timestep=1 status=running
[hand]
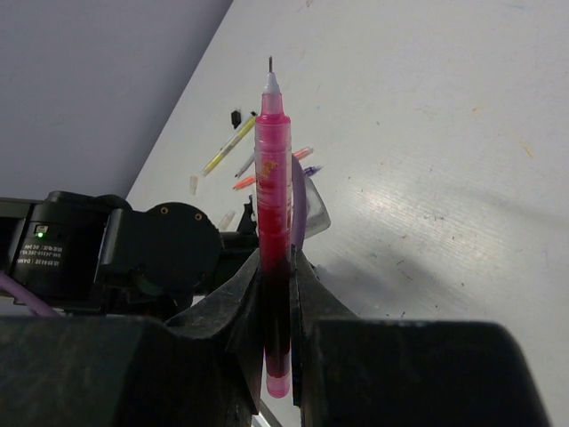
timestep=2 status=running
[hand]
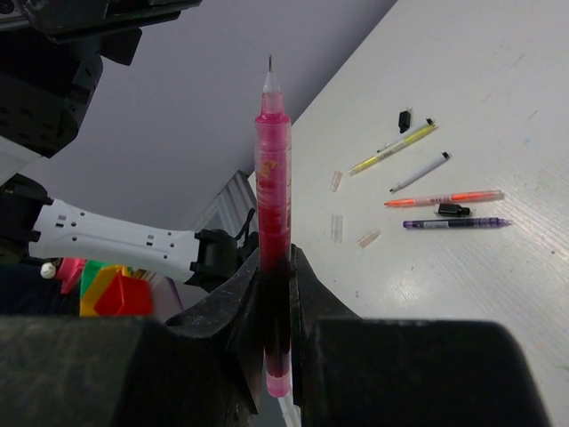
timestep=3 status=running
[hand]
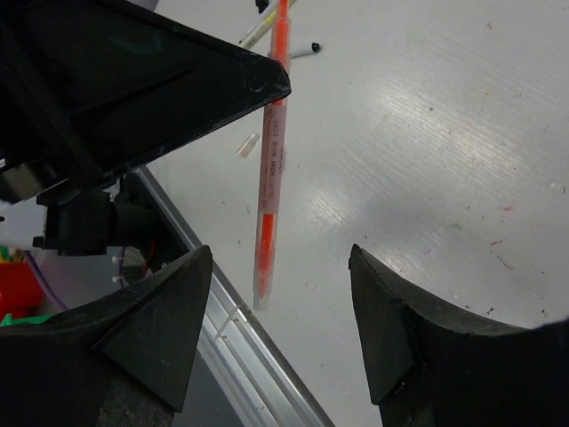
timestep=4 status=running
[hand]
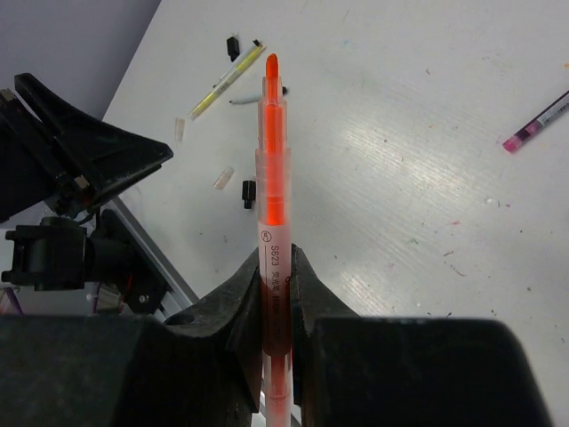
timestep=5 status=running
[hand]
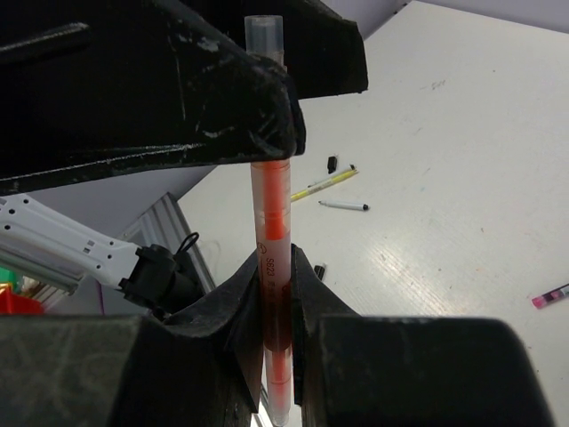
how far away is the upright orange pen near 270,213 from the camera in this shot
3.7in.
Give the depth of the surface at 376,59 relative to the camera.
28.7in.
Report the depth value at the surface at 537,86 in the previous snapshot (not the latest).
11.2in.
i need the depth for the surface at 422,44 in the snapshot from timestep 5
27.2in.
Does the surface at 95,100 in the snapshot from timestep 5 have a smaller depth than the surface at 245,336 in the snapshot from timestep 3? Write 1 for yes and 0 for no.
1
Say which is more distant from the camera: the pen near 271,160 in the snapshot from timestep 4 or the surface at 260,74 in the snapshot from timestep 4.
The surface at 260,74 in the snapshot from timestep 4.
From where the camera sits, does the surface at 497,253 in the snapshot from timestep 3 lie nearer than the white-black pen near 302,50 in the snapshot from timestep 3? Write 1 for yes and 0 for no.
1
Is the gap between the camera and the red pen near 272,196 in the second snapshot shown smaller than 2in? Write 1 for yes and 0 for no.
0
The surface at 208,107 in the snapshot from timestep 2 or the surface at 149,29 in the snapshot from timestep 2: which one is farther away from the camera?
The surface at 208,107 in the snapshot from timestep 2.
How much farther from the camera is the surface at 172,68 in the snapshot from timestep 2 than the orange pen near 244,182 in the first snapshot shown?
3.2in.
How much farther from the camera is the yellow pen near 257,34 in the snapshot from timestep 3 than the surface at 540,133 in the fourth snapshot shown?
5.7in.
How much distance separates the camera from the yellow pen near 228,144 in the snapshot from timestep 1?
23.2in.
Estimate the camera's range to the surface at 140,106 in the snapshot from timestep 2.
25.2in.
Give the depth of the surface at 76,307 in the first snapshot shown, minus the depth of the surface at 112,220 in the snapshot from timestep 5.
-21.5in.
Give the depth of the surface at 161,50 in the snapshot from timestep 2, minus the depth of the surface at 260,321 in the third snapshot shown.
8.0in.
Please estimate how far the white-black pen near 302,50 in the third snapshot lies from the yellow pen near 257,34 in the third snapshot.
3.0in.
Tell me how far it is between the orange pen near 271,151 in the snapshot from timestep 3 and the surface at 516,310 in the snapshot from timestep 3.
8.8in.
